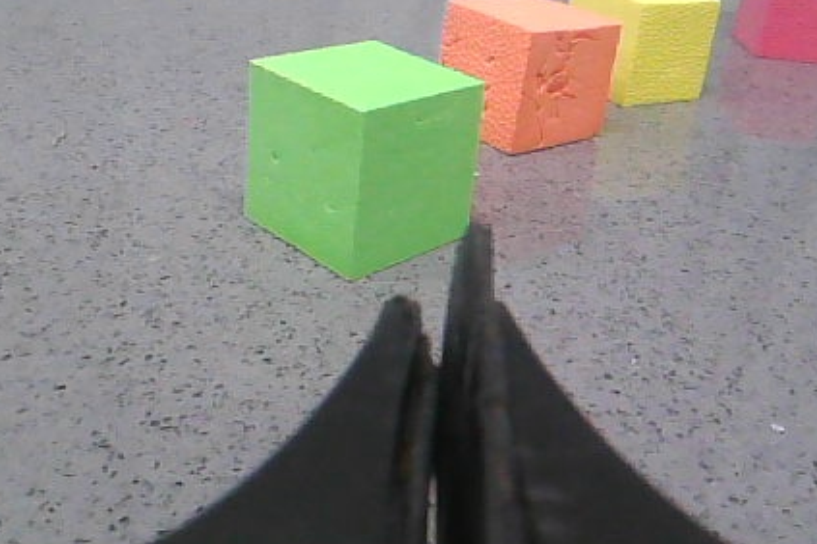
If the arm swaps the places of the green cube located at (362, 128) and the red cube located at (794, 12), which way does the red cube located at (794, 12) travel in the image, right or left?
Left.
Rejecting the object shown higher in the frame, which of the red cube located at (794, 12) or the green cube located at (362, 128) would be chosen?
The green cube.
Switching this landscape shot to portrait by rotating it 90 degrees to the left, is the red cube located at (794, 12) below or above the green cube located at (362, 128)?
Above.
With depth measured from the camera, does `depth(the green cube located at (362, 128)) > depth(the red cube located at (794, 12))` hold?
No.
